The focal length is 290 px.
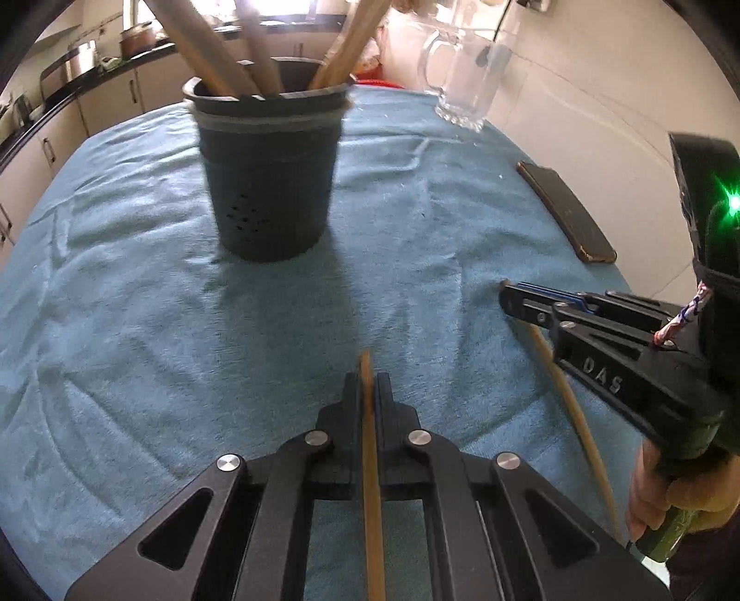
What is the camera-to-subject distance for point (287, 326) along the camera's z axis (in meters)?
0.14

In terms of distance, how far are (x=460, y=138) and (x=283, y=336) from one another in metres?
0.33

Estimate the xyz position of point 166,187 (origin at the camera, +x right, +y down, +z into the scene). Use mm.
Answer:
(-171, -102, 181)

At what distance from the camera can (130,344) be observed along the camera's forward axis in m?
0.12

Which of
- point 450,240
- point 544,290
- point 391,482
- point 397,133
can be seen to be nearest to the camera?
point 391,482

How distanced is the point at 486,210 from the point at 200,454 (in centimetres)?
26.8

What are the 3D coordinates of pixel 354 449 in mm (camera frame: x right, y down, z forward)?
(-4, 42, 77)

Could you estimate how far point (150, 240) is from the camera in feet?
0.50

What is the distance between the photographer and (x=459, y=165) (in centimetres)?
26.1

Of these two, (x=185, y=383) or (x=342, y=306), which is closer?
(x=185, y=383)

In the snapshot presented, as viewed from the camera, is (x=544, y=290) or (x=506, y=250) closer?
(x=544, y=290)

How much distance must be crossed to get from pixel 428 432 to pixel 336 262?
11.5 cm

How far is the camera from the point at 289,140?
97mm

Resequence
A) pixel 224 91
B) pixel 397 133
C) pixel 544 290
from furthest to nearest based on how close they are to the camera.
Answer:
1. pixel 397 133
2. pixel 544 290
3. pixel 224 91

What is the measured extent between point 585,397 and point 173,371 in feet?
0.82

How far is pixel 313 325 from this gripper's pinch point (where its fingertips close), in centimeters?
4.0

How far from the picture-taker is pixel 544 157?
0.41m

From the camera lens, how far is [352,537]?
9.4 cm

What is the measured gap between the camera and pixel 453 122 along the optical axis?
0.34m

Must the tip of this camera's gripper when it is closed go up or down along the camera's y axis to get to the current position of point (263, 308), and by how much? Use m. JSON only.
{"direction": "up", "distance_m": 0.034}

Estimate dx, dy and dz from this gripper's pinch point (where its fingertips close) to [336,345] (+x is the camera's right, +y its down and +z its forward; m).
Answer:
(-0.016, -0.016, 0.011)

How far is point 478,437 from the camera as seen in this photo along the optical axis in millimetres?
127

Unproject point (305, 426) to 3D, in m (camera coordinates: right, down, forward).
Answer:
(-0.028, 0.053, 0.118)

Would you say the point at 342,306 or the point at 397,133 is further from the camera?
the point at 397,133

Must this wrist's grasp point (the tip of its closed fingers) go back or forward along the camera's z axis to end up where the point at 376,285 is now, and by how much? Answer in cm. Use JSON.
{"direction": "forward", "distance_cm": 3.4}

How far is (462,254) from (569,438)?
146 mm

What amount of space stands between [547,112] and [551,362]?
0.49 m
